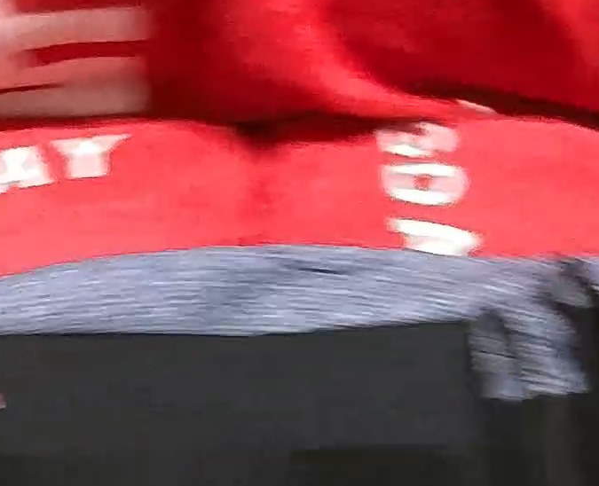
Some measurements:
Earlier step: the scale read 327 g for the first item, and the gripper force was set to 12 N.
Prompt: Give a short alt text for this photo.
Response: Blurry close-up of red and grey fabric

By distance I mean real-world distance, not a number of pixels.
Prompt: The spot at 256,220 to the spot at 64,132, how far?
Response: About 11.6 cm

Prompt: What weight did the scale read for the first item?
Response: The scale read 327 g for the first item.

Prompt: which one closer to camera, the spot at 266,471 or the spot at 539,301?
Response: The spot at 266,471

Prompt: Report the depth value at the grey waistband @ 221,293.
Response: About 20.7 cm

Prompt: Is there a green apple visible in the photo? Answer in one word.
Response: No

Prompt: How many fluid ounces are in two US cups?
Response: There are 16 US fluid ounces in two US cups.

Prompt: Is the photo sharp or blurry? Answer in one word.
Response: Blurry

